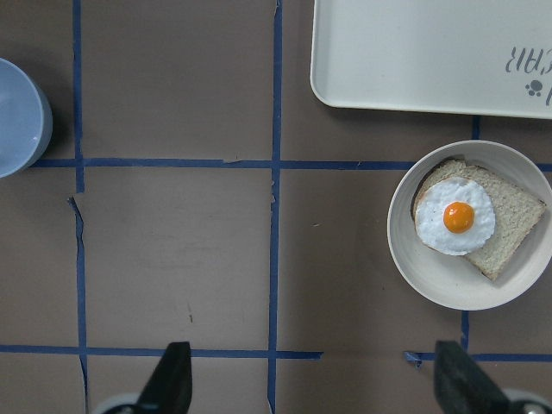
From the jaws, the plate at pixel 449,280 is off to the right as seen in the photo.
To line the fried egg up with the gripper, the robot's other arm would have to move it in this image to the left.
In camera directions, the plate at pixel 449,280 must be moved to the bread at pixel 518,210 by 7 cm right, 9 cm up and 3 cm back.
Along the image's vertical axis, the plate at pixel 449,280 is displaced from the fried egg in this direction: down.
